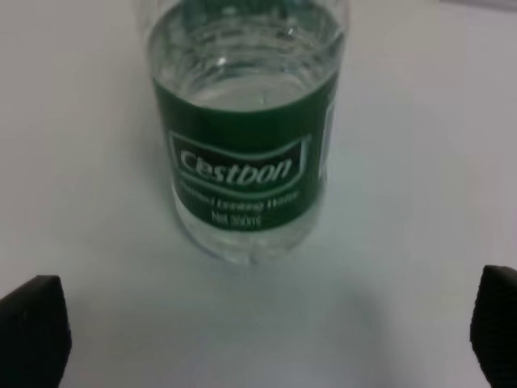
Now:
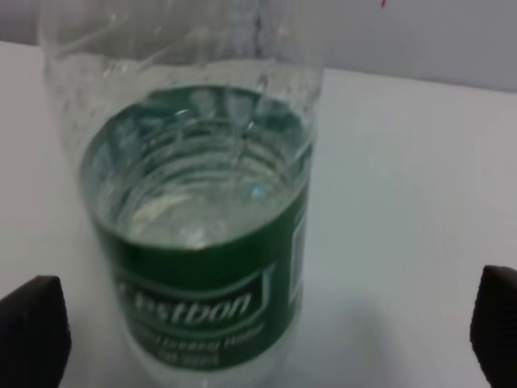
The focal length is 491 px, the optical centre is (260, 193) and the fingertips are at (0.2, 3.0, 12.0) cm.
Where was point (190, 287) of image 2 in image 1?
[243, 150]
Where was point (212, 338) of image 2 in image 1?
[257, 199]
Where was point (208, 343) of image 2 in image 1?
[253, 204]
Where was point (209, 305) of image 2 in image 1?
[257, 168]
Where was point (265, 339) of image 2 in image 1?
[298, 206]
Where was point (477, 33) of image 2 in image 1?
out of view
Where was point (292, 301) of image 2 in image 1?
[319, 178]
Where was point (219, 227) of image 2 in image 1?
[266, 98]
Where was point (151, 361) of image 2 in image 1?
[202, 226]
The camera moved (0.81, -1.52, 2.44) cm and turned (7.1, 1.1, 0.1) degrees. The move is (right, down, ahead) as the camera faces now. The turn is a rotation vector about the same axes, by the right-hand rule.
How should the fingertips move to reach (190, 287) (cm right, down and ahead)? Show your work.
Same point in image 1: (243, 150)
Lens distortion: small
Without the rotation = (243, 150) rotated by (-7.1, -1.1, -0.1) degrees = (234, 211)
Disparity in y = 211 - 287 = -76 px
Pixels from centre = 211 - 193 = 18 px
Depth = (focal length * move down - pixels from centre * move ahead) / disparity = (491 * (-1.52) - 18 * 2.44) / (-76) = (-746.32 - 43.92) / (-76) = -790.24 / (-76) = 10.4 cm
Right of the camera = (x - centre x) * depth / focal length = (190 - 260) * 10.4 / 491 = -1.5 cm
Down from the camera = (y - centre y) * depth / focal length = (287 - 193) * 10.4 / 491 = 2.0 cm
Offset = (right, down, depth) - fingertips = (-1.5, 2.0, 10.4) - (0.2, 3.0, 12.0) = (-1.7, -1.0, -1.6) cm
Between the fingers? maybe
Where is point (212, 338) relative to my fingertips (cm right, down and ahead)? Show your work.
Same point in image 1: (257, 199)
Lens distortion: small
Without the rotation = (257, 199) rotated by (-7.1, -1.1, -0.1) degrees = (248, 260)
Disparity in y = 260 - 338 = -78 px
Pixels from centre = 260 - 193 = 67 px
Depth = (focal length * move down - pixels from centre * move ahead) / disparity = (491 * (-1.52) - 67 * 2.44) / (-78) = (-746.32 - 163.48) / (-78) = -909.8 / (-78) = 11.7 cm
Right of the camera = (x - centre x) * depth / focal length = (212 - 260) * 11.7 / 491 = -1.1 cm
Down from the camera = (y - centre y) * depth / focal length = (338 - 193) * 11.7 / 491 = 3.5 cm
Offset = (right, down, depth) - fingertips = (-1.1, 3.5, 11.7) - (0.2, 3.0, 12.0) = (-1.3, 0.5, -0.3) cm
Between the fingers? yes
